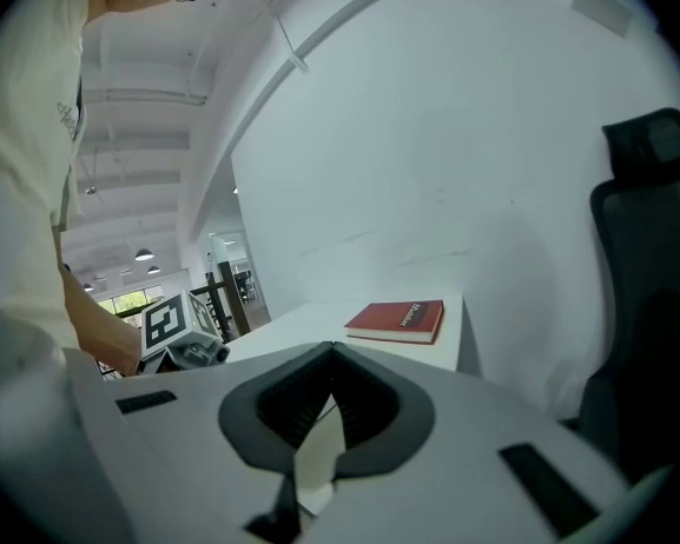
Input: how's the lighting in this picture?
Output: it's fairly bright and even, with darkened corners from the wide lens.
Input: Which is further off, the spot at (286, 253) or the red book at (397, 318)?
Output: The spot at (286, 253) sits farther back.
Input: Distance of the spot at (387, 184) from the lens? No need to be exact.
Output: Around 571 mm.
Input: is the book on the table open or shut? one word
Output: shut
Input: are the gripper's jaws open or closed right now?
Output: closed, tips touching
